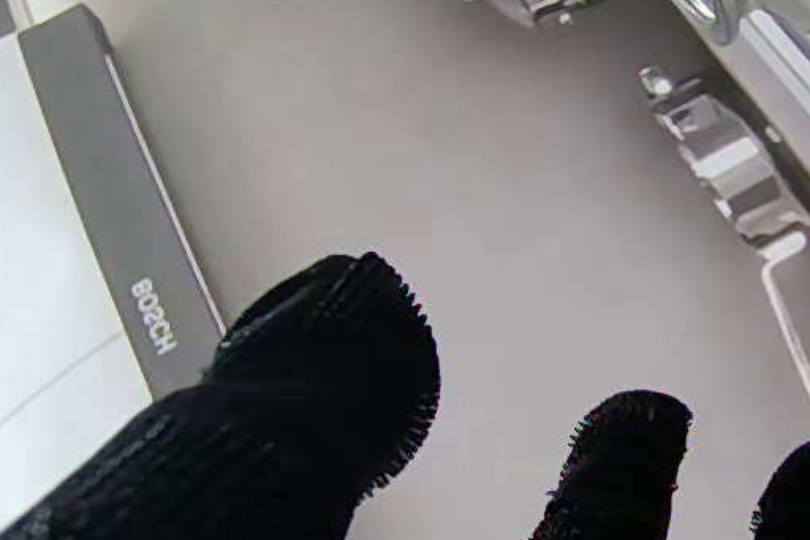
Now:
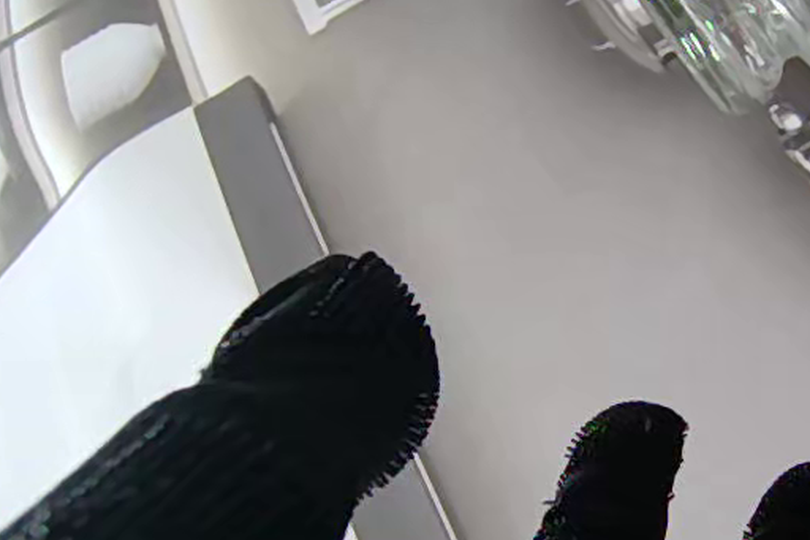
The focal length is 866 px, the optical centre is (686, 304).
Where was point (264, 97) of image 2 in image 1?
[100, 27]
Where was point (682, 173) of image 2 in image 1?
[550, 132]
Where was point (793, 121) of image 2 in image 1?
[663, 85]
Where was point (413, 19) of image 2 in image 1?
out of view
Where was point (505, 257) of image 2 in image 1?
[362, 210]
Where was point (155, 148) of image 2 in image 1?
out of view
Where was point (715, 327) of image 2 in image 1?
[578, 287]
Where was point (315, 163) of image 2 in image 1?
[156, 103]
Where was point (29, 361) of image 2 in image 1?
out of view
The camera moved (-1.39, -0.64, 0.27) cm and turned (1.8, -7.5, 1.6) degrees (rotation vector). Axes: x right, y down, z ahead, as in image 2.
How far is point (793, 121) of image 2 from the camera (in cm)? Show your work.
In image 1: (663, 85)
Lens distortion: small
With the camera's turn undone = (663, 85) rotated by (-1.8, 7.5, -1.6) degrees = (771, 112)
Shift in x = 771 - 793 = -22 px
Pixels from centre = 771 - 686 = 85 px
Depth = (focal length * move right - pixels from centre * move ahead) / shift = (866 * (-1.39) - 85 * 0.27) / (-22) = (-1203.74 - 22.95) / (-22) = -1226.69 / (-22) = 55.8 cm
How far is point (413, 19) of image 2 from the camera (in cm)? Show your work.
In image 1: out of view, so can't triangulate
Depth by eye: about 64.4 cm
